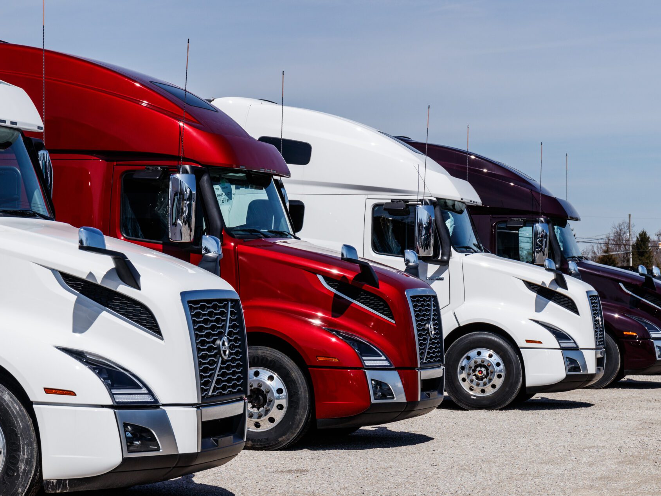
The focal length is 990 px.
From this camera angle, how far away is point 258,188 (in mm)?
10109

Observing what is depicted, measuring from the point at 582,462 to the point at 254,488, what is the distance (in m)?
3.21

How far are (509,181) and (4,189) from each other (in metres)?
10.6

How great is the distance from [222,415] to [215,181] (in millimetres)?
3798

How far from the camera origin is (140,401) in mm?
5796

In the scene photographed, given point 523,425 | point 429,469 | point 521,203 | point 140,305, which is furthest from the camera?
point 521,203

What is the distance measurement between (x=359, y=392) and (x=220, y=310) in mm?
3049

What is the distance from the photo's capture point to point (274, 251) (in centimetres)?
956

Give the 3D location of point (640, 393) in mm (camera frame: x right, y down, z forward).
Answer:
(4903, 2297, 15763)

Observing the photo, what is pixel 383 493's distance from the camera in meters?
7.51

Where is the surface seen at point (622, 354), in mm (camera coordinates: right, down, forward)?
(4654, 1701, 15862)

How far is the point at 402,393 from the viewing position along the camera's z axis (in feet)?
30.7

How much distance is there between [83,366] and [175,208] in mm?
2827

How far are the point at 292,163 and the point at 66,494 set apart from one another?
6961 millimetres

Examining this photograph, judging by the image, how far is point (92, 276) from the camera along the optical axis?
5.88 meters

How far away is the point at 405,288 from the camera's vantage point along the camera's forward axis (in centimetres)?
978

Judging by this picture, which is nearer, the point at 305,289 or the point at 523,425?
the point at 305,289

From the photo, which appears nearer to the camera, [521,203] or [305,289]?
[305,289]

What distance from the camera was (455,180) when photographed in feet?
44.5

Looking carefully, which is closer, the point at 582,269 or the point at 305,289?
the point at 305,289

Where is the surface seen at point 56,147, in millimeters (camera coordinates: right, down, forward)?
(-2708, -990, 9781)

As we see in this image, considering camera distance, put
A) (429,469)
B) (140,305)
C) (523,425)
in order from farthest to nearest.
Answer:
(523,425) > (429,469) > (140,305)

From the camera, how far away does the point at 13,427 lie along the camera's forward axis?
567 cm
